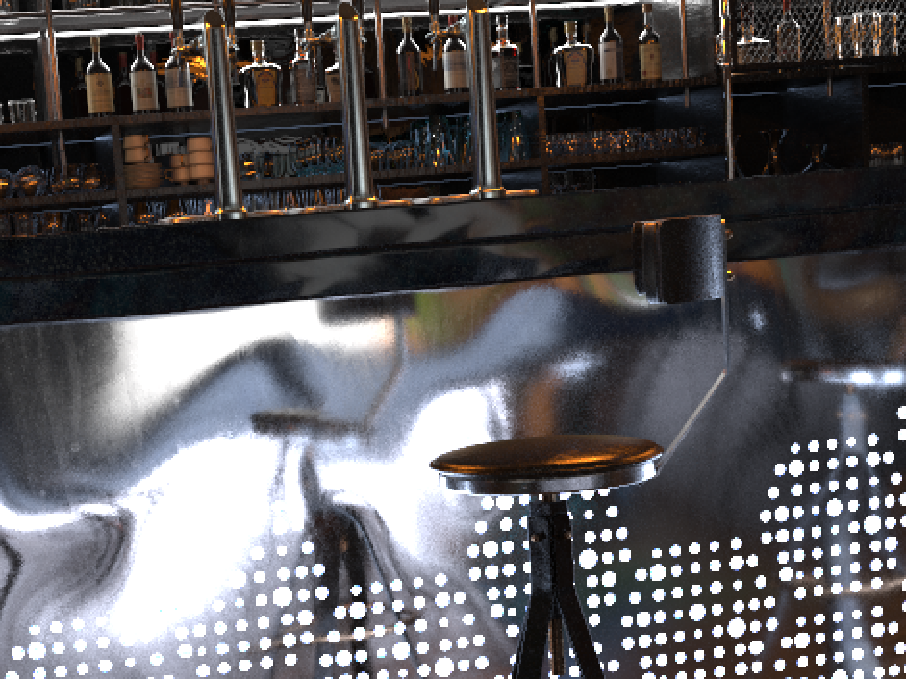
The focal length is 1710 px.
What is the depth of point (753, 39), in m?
6.26
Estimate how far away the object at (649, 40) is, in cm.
626.2
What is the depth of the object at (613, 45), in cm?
624.8
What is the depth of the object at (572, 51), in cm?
620.9
